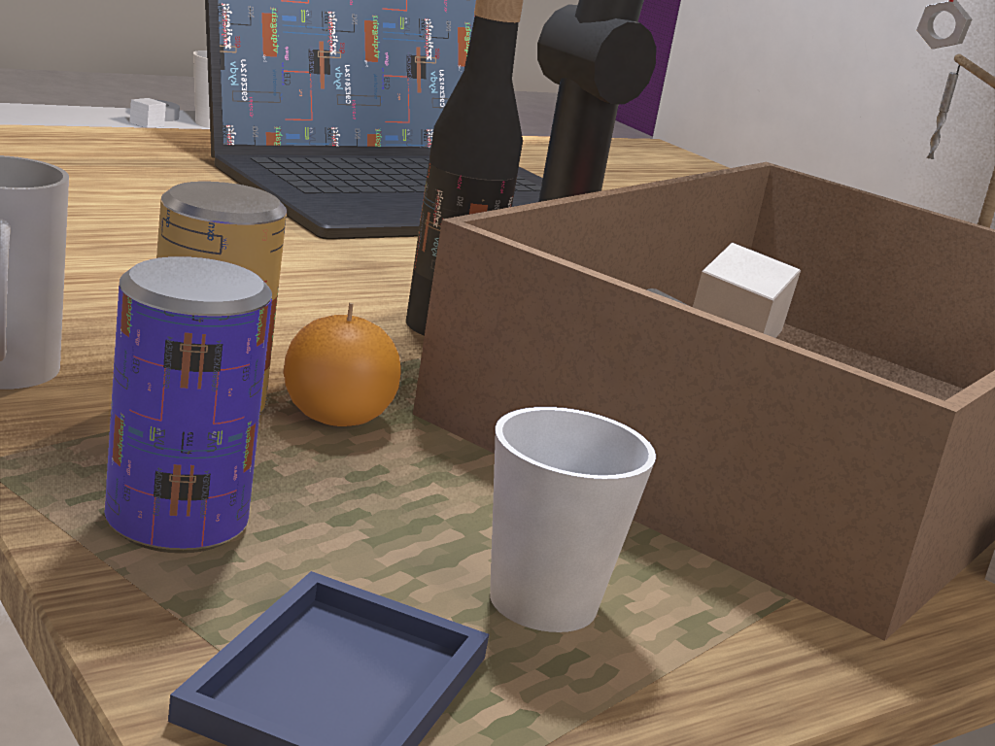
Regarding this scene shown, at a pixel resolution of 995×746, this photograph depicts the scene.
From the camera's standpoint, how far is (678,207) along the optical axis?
96.1cm

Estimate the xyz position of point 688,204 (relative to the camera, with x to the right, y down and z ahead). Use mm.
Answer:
(136, -120, 971)

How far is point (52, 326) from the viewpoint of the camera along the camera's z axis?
2.483 ft

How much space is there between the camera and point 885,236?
1.014 metres

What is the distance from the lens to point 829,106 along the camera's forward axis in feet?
4.917

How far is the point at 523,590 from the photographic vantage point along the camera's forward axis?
600mm

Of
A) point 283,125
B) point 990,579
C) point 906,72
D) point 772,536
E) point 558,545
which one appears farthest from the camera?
point 906,72

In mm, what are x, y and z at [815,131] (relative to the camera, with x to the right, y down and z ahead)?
(354, -269, 1517)

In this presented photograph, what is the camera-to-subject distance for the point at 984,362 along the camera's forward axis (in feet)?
3.241

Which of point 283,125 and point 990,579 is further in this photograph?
point 283,125

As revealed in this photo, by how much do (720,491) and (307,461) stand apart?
8.54 inches

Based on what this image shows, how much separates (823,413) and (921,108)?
858 millimetres

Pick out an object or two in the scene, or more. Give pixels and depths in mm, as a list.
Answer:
- tray (330, 672): 547 mm
- nut (928, 21): 1013 mm

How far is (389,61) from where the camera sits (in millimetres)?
1342

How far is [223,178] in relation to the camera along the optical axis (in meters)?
1.222

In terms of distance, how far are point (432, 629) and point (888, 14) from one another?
1068mm

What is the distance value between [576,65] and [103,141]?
1.590 ft

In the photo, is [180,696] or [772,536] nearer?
[180,696]
